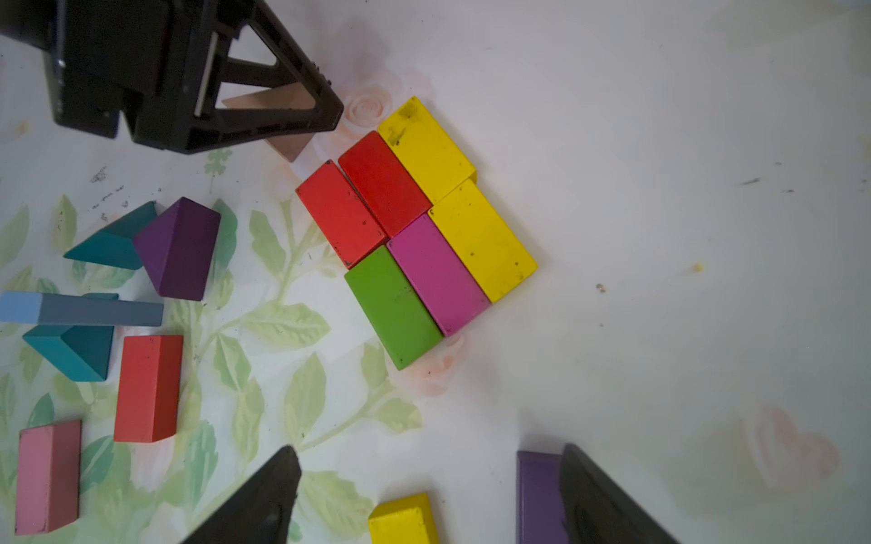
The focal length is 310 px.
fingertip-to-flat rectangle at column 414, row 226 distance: 11.2 cm
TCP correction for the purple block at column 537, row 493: 5.1 cm to the right / 6.0 cm down
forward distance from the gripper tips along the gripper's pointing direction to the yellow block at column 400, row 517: 2.6 cm
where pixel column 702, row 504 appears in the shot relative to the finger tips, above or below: Below
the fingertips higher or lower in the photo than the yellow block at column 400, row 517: Higher
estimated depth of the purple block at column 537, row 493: 14.4 cm
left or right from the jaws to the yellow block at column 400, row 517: Left
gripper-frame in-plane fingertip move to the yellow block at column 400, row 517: 1.4 cm to the left / 7.9 cm down
